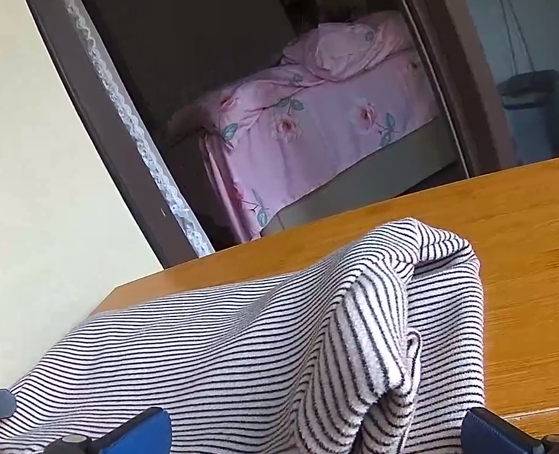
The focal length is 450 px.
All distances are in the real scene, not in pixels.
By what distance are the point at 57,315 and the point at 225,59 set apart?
290.1 cm

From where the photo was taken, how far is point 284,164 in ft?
4.783

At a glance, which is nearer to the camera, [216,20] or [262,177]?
[262,177]

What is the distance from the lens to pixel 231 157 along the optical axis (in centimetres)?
137.5

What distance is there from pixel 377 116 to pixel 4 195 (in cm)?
131.0

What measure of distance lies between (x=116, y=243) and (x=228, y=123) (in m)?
0.806

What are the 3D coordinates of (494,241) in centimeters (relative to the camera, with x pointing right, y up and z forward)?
(13.1, -0.5, 25.3)

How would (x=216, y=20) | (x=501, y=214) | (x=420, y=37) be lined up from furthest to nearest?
(x=216, y=20) > (x=420, y=37) > (x=501, y=214)

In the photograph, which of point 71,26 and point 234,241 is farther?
point 234,241

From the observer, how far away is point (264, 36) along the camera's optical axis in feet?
10.710

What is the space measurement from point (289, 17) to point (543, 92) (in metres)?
2.533

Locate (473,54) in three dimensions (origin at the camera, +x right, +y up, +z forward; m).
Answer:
(0.455, 0.441, 0.965)

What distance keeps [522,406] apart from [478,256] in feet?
0.392

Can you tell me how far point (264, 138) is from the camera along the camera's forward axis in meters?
1.417

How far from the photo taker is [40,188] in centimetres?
57.5

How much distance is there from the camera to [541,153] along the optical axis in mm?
1319

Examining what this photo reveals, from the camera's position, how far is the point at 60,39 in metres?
0.629

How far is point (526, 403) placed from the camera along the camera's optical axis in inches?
5.51

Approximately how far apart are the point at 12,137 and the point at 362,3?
3.199 m

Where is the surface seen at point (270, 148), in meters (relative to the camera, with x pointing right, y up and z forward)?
(-0.031, 0.253, 1.428)

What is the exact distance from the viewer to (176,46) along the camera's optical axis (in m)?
2.995

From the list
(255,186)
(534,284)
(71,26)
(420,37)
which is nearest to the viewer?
(534,284)

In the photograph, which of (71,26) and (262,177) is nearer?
(71,26)
